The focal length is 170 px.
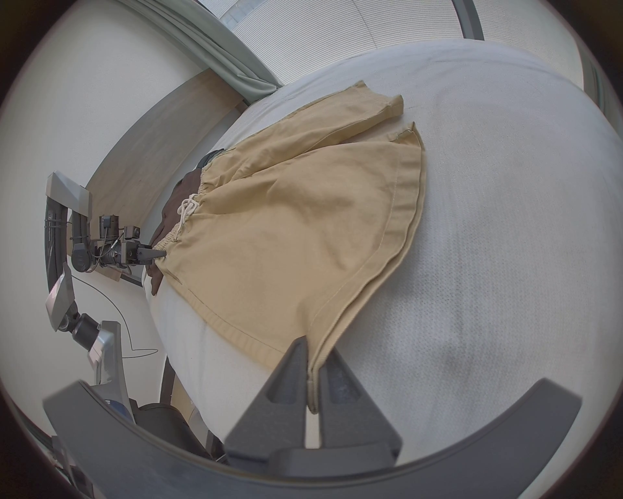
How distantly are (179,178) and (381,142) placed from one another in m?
1.090

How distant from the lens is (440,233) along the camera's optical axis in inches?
3.77

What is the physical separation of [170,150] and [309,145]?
104.3 centimetres

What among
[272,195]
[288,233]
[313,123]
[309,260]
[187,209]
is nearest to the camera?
[309,260]

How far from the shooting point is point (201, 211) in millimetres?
304

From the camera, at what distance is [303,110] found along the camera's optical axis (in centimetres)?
31.8

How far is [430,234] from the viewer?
9.9 cm

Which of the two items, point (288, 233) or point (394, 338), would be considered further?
point (288, 233)

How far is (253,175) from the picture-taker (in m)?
0.232

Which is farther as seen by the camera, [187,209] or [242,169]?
[187,209]

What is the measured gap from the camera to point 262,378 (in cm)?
11.5

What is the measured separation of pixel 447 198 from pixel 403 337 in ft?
0.335

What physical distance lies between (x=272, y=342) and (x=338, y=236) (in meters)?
0.099

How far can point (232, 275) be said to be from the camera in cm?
18.0

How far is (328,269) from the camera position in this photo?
126mm

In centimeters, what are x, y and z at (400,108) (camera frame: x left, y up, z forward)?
(-11.3, 17.6, 15.4)

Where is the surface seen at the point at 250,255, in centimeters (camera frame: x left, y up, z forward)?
(6.5, -0.6, 17.8)

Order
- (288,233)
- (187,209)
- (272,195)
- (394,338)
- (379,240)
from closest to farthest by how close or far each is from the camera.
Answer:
(394,338)
(379,240)
(288,233)
(272,195)
(187,209)

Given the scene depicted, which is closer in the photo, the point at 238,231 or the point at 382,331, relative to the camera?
the point at 382,331

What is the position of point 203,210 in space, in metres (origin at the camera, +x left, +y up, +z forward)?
(0.214, 0.079, 0.299)

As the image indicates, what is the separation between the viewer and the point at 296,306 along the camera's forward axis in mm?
126

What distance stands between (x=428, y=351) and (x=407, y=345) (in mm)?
13

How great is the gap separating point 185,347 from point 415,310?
28.4 cm
